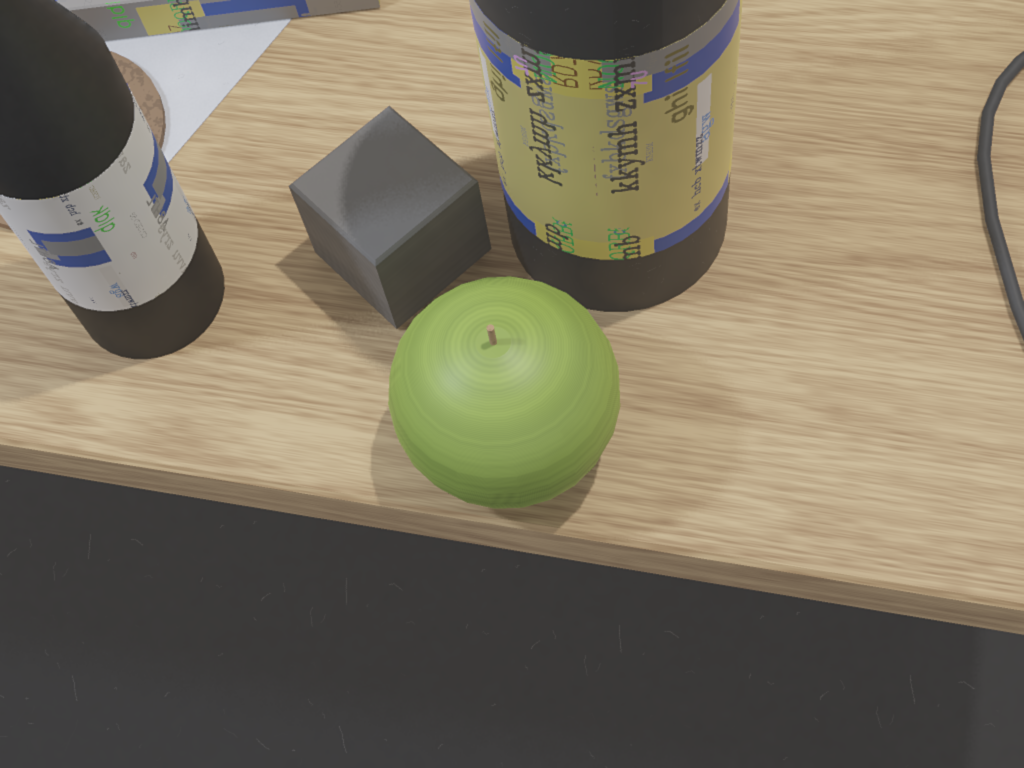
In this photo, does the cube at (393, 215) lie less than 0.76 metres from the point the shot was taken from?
Yes.

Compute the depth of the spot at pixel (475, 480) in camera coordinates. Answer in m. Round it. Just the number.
0.50

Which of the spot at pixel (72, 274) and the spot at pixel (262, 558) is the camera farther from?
spot at pixel (262, 558)

